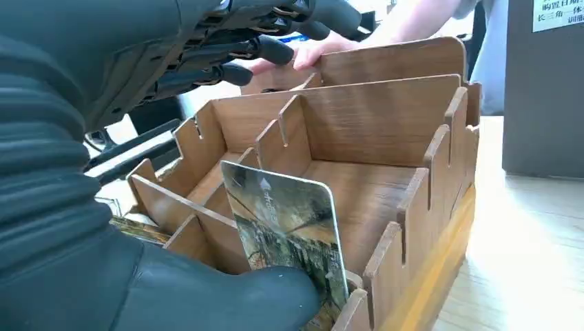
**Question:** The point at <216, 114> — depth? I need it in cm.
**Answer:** About 24.5 cm.

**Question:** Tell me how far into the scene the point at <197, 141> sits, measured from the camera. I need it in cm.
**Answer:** About 23.9 cm.

